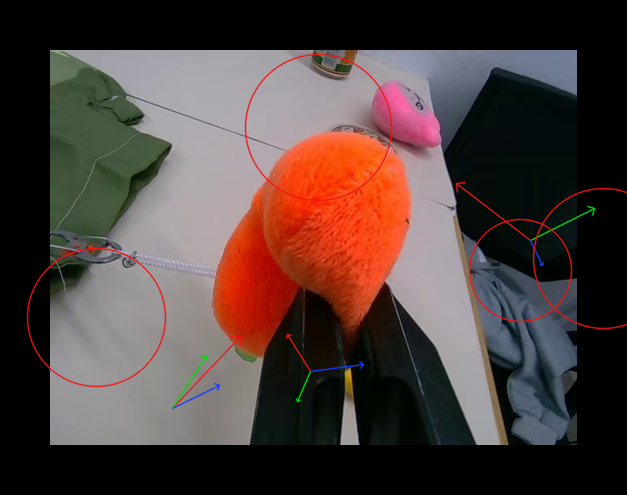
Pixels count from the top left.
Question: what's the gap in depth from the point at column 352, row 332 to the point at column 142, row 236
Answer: 6.8 inches

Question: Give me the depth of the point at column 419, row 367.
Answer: 2.4 inches

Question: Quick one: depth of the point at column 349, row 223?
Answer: 2.5 inches

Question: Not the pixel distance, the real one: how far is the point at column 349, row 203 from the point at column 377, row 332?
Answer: 1.0 inches

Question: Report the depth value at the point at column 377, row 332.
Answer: 2.5 inches

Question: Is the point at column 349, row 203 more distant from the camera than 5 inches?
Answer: no

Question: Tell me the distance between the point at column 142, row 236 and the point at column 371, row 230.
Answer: 8.8 inches

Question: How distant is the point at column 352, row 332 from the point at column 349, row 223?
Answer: 0.9 inches

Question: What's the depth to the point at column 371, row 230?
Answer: 2.6 inches

